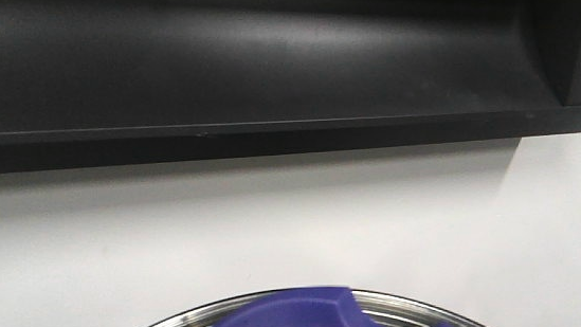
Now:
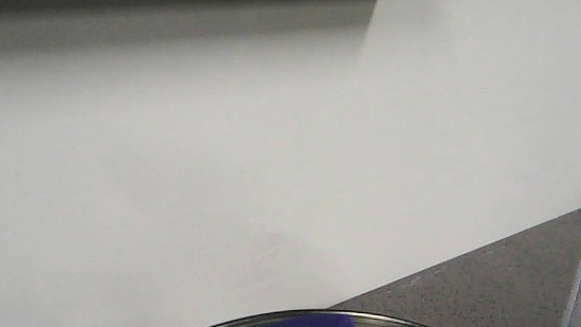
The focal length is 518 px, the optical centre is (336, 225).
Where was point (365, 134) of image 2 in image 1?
[497, 254]
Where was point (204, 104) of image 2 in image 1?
[378, 229]
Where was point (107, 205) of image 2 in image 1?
hidden
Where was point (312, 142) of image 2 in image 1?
[454, 259]
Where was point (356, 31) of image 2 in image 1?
[496, 175]
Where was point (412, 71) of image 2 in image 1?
[540, 204]
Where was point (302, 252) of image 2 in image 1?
out of view
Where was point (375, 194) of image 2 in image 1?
[500, 304]
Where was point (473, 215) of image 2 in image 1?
out of view
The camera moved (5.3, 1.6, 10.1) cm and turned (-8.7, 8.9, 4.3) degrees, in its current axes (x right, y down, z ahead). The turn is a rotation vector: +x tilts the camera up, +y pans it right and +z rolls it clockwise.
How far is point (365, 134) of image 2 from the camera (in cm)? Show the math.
Same point in image 1: (497, 254)
Lens distortion: small
With the camera's turn undone = (497, 254) rotated by (8.7, -8.9, -4.3) degrees = (411, 167)
Shift in x = 411 - 365 = 46 px
Pixels from centre = 411 - 336 = 75 px
Depth = (focal length * move right - pixels from centre * move ahead) / shift = (518 * 5.3 - 75 * 10.1) / 46 = (2745.4 - 757.5) / 46 = 1987.9 / 46 = 43.2 cm
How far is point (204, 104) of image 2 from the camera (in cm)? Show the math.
Same point in image 1: (378, 229)
Lens distortion: small
With the camera's turn undone = (378, 229) rotated by (8.7, -8.9, -4.3) degrees = (295, 150)
Shift in x = 295 - 204 = 91 px
Pixels from centre = 295 - 336 = -41 px
Depth = (focal length * move right - pixels from centre * move ahead) / shift = (518 * 5.3 - (-41) * 10.1) / 91 = (2745.4 - (-414.1)) / 91 = 3159.5 / 91 = 34.7 cm
